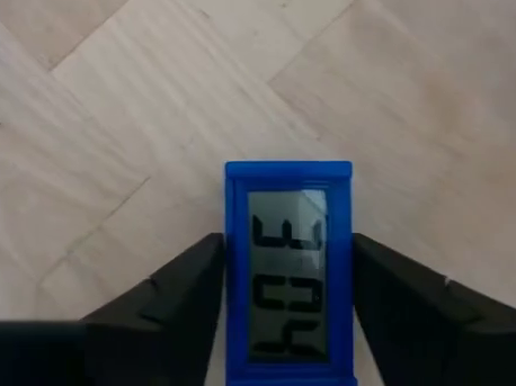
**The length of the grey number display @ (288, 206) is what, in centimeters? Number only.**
4.4

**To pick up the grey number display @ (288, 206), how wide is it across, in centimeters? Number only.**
2.0

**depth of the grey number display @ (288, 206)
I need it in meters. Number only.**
0.097

